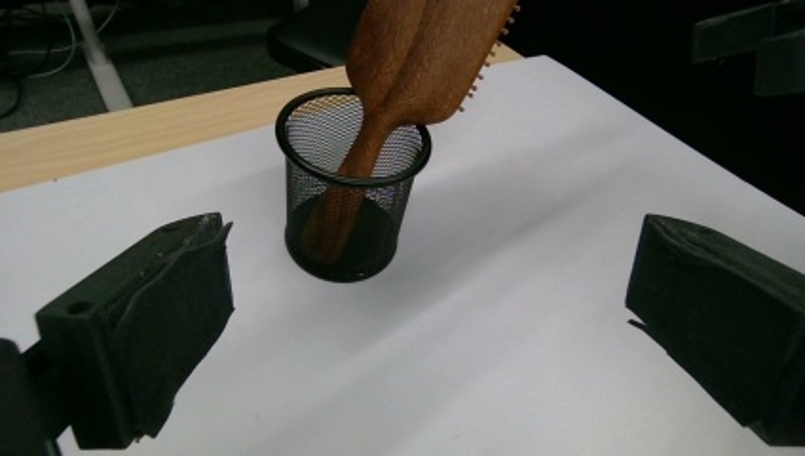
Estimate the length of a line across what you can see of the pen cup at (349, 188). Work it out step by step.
Physical span: about 7.3 cm
Edge pixels: (286, 166), (405, 208)
Apparent span = sqrt((405 - 286)^2 + (208 - 166)^2) = 126 px
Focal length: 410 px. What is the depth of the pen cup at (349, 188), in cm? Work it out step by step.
Depth = focal length * physical span / apparent span = 410 * 7.3 / 126 = 23.8 cm
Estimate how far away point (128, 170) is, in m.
0.315
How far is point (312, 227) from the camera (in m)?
0.252
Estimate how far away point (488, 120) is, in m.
0.452
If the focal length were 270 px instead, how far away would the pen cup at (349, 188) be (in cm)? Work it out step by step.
Depth = focal length * physical span / apparent span = 270 * 7.3 / 126 = 15.6 cm
